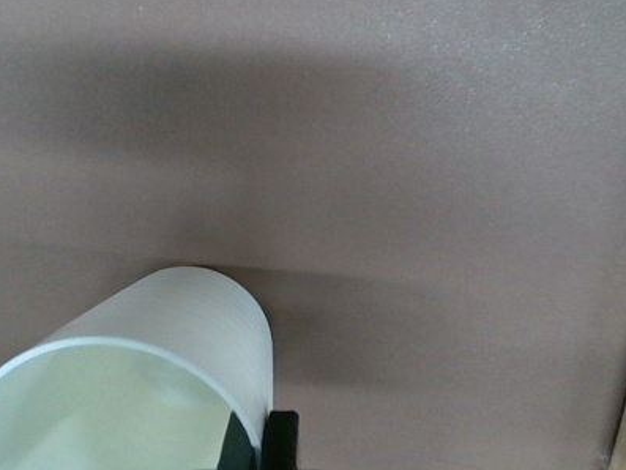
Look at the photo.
Guess how far the white cup located at x=150, y=393 is from the lens. [mm]
213 millimeters.
Estimate depth: the surface at x=456, y=100. [mm]
188 millimeters.
The surface at x=322, y=426 — depth, in mm?
219 millimeters.
Tell me the distance from the viewpoint to the surface at x=469, y=418. [mm]
216 millimeters.
How far away does the surface at x=301, y=216 sit from the point where this was shot, in mm?
200 millimeters.
is the camera less than 300 millimeters away from the surface at x=292, y=144
Reply YES or NO.
YES.
